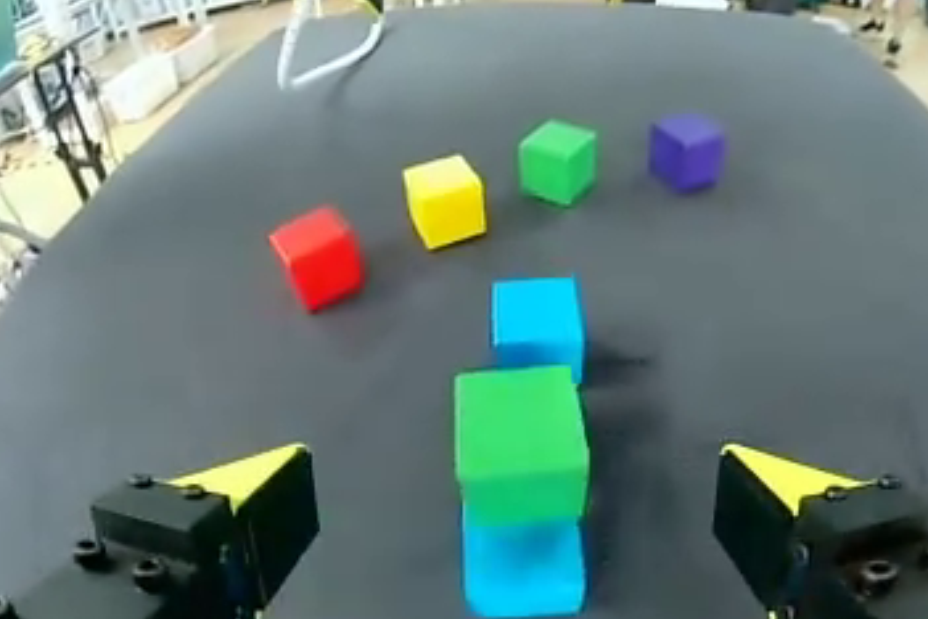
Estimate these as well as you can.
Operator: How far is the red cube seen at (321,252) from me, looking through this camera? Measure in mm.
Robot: 227 mm.
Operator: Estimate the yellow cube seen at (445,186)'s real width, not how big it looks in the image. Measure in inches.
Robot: 1.4 in.
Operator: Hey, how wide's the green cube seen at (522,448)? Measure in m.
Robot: 0.030 m.
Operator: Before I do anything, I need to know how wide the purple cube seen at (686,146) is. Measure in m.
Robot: 0.040 m.
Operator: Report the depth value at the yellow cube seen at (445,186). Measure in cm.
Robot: 25.7 cm.
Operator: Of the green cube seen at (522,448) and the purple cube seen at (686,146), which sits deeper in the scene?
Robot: The purple cube.
